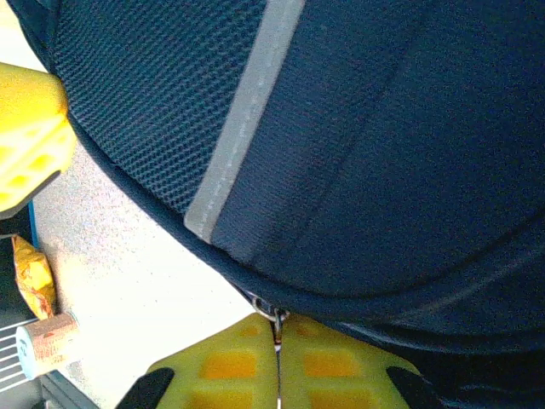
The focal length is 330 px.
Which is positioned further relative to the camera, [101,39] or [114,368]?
[114,368]

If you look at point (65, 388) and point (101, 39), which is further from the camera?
point (65, 388)

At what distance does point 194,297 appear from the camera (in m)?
0.298

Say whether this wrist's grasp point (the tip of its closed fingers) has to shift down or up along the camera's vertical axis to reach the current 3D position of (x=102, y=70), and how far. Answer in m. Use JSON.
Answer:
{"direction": "up", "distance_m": 0.079}

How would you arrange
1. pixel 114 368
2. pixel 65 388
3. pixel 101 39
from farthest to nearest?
pixel 65 388, pixel 114 368, pixel 101 39

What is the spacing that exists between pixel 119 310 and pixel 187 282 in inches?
6.11

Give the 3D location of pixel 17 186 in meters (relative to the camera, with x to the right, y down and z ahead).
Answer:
(-0.101, -0.009, 0.130)

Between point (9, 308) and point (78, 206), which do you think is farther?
point (9, 308)

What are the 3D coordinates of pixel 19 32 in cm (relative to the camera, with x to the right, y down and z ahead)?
(-30.4, -20.9, 39.4)

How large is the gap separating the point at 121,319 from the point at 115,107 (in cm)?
36.1

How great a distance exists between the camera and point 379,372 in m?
0.061

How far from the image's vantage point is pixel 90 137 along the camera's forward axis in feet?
0.378

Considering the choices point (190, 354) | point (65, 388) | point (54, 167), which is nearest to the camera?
point (190, 354)

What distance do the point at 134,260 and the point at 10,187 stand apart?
0.249 meters

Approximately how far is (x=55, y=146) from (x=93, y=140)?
2.5 cm

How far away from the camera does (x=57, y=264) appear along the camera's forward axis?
1.735 feet

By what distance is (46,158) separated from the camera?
0.129 meters

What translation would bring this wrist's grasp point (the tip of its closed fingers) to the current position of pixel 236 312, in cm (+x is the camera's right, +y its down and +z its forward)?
(-3.1, 4.8, 17.1)

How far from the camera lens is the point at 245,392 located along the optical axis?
59 mm

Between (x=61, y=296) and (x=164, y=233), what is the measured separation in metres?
0.335

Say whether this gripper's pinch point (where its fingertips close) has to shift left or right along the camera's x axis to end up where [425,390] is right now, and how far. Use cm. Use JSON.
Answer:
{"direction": "right", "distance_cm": 2.4}

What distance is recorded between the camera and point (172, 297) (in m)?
0.321

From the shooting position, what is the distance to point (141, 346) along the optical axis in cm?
37.1

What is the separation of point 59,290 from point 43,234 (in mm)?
102

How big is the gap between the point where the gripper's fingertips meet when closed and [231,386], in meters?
0.034

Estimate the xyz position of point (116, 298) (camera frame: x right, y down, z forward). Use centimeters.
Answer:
(-19.1, 11.0, 40.2)

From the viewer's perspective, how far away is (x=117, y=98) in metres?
0.106
